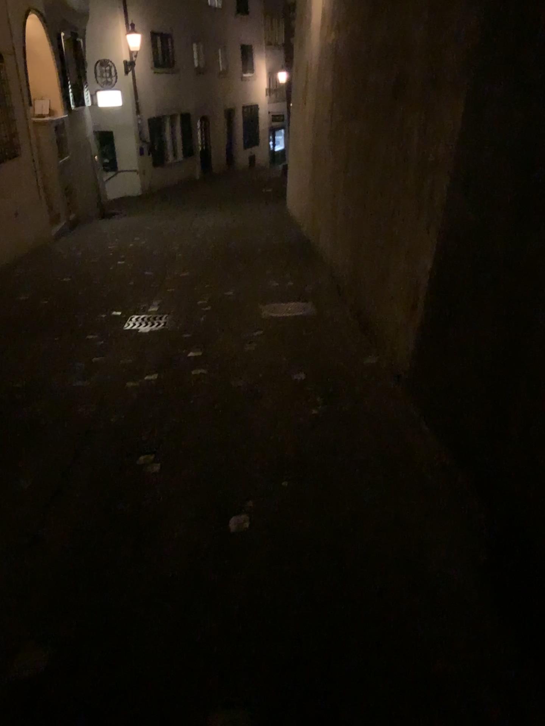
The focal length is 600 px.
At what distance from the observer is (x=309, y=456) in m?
2.80

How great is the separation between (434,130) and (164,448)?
6.52 ft

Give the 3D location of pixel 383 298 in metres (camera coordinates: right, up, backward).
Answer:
(0.73, 0.38, -3.94)

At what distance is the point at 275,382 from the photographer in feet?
12.2

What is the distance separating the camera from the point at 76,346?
4602 mm

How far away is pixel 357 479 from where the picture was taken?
258cm

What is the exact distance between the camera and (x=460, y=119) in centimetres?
236

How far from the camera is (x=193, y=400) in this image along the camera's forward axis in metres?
3.55

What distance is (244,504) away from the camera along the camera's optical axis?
2441 millimetres

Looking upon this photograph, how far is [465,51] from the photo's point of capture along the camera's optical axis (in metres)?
2.33

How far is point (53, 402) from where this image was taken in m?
3.59

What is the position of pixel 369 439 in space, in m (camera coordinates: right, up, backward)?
(0.47, -0.41, -2.92)

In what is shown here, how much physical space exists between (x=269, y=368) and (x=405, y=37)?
209 centimetres

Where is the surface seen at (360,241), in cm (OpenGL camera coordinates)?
(69, 89, -468)
